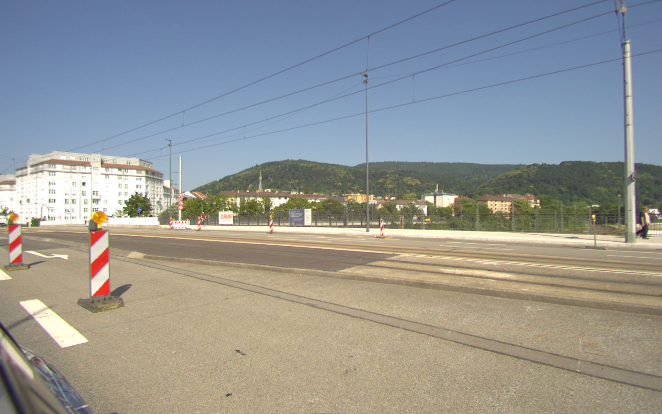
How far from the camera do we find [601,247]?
14.9 meters

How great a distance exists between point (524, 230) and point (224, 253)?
21.3 m

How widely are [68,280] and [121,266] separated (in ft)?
5.78

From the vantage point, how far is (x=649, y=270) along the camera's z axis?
22.5 ft

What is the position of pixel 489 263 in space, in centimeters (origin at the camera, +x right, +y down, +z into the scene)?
(385, 132, 807)

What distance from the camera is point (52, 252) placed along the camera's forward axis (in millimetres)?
13948

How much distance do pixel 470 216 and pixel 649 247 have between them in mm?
11046

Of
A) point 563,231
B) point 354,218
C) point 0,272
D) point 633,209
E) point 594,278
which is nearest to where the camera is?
point 594,278

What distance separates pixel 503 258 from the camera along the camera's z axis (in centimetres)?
934

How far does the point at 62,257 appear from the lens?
11.8 m

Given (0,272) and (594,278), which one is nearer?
(594,278)

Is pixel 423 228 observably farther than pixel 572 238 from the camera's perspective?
Yes

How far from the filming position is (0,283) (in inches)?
290

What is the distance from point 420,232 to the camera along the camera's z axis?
26172 millimetres

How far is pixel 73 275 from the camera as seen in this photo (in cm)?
816

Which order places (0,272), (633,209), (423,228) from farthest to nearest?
1. (423,228)
2. (633,209)
3. (0,272)

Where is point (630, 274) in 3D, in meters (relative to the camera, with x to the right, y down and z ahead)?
(5.83, 1.27, 6.59)

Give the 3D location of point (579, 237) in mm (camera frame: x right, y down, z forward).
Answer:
(14471, 1738, 19609)

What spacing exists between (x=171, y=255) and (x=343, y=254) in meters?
5.37

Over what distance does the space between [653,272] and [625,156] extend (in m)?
13.8

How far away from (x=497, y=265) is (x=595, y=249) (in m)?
9.69

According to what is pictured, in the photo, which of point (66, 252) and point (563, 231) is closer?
point (66, 252)

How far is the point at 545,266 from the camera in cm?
748
